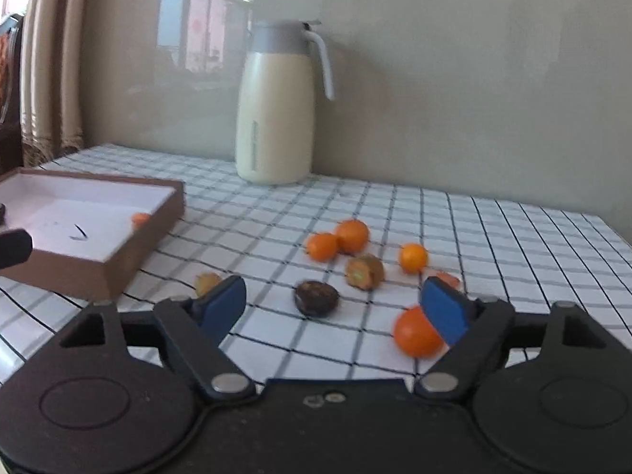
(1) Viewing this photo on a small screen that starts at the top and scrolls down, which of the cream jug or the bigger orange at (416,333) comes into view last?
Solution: the bigger orange
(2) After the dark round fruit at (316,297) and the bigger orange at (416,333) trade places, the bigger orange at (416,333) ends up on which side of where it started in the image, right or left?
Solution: left
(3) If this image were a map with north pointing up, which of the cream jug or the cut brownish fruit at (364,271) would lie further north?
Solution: the cream jug
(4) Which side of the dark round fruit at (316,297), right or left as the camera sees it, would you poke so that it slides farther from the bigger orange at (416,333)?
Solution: right
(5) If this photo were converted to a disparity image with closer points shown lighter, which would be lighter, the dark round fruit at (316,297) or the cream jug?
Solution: the dark round fruit
